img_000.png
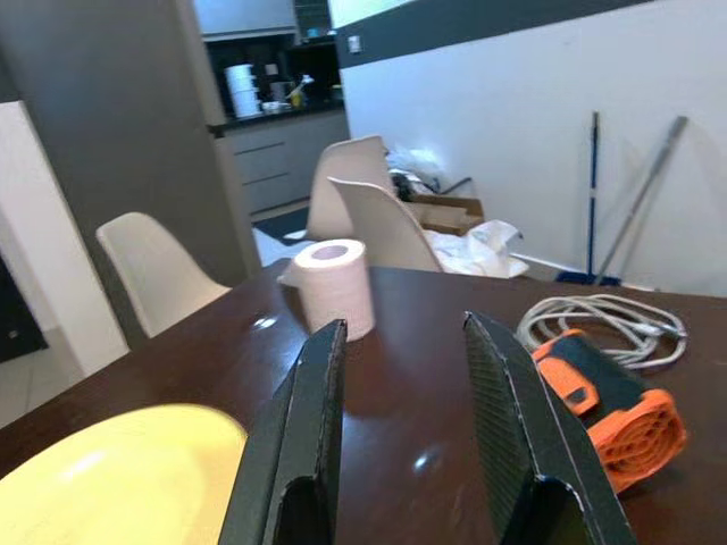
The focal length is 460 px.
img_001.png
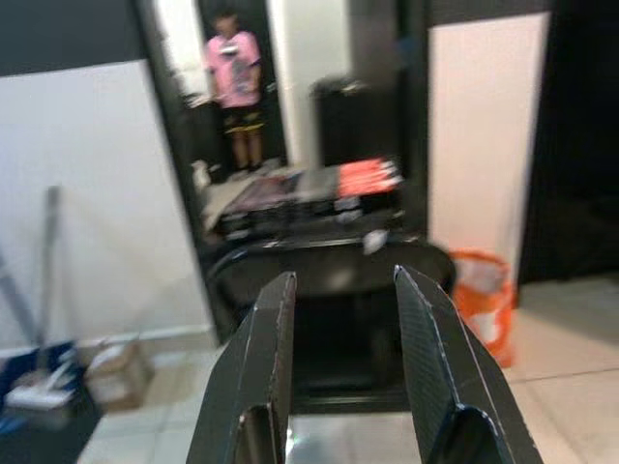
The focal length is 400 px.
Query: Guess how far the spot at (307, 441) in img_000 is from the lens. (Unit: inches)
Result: I'd estimate 2.8 inches.
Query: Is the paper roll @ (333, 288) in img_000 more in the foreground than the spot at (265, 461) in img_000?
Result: no
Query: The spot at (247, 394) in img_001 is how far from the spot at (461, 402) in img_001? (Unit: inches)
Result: ~1.4 inches
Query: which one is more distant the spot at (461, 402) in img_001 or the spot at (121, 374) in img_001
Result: Farther: the spot at (121, 374) in img_001
